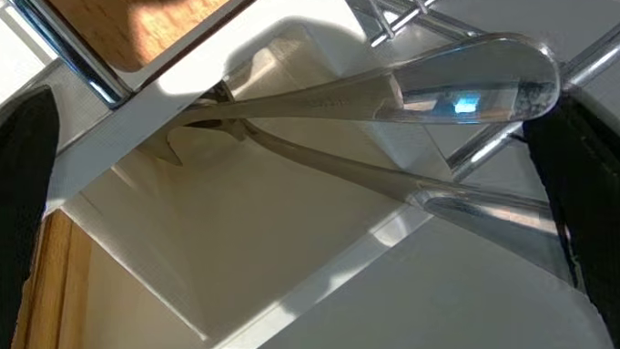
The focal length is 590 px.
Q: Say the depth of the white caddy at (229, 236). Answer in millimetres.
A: That's 192mm.
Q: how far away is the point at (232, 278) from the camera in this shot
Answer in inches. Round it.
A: Approximately 7in.
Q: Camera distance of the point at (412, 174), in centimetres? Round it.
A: It's about 16cm away.
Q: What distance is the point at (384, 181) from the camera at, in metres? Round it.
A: The point at (384, 181) sits about 0.17m away.
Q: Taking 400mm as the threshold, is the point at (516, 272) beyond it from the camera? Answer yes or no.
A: No
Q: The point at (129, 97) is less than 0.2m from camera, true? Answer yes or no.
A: Yes
